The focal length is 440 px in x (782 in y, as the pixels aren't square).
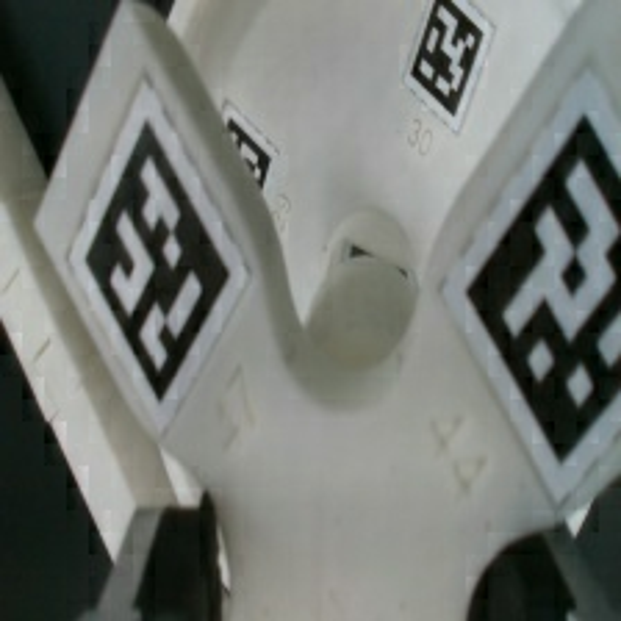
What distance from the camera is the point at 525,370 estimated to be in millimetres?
62

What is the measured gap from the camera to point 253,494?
75mm

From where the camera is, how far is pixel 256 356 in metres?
0.070

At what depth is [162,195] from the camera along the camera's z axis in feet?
0.220

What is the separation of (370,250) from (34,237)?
139mm

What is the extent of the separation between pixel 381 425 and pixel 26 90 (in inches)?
7.85

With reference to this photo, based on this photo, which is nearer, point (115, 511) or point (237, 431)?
point (237, 431)

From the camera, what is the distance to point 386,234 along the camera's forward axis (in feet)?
0.575

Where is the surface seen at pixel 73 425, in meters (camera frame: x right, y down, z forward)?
(-0.102, 0.029, 0.186)

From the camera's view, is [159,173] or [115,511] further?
[115,511]

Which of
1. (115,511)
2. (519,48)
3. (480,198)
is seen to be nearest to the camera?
(480,198)

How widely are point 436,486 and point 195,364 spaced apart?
0.040 metres

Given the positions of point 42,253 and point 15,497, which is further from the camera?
point 15,497

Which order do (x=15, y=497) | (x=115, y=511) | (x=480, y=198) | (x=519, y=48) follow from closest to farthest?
(x=480, y=198) → (x=519, y=48) → (x=115, y=511) → (x=15, y=497)

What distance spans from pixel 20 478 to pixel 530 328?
0.835 feet

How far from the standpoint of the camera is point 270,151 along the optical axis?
185 millimetres

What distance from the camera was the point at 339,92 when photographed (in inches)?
6.98

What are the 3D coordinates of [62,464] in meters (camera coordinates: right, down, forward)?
(-0.130, 0.046, 0.226)

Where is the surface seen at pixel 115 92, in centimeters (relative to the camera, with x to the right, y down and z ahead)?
(-3.0, -1.8, 6.6)

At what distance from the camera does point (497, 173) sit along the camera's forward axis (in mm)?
60

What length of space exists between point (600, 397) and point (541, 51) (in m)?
0.130

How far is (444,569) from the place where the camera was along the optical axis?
72 mm

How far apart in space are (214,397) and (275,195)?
0.120 metres
